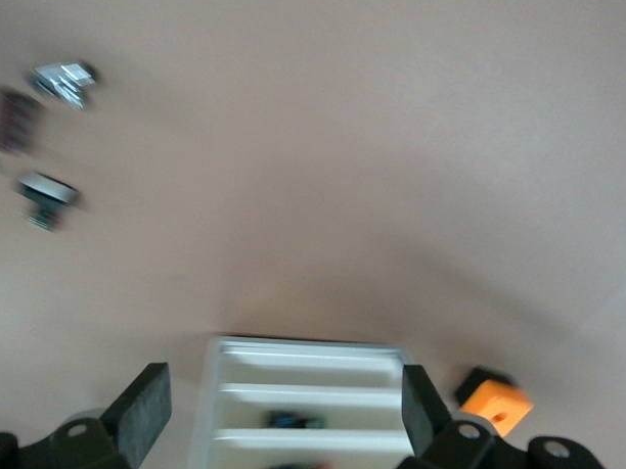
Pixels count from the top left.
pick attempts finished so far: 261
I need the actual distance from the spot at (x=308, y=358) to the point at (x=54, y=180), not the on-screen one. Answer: 40.3 cm
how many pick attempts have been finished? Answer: 261 pick attempts
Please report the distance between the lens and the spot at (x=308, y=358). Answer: 58.1 cm
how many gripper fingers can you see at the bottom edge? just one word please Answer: two
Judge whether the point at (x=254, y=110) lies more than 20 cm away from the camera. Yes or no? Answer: Yes
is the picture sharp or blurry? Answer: a bit blurry
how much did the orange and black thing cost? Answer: there's no way to tell its price from the photo.
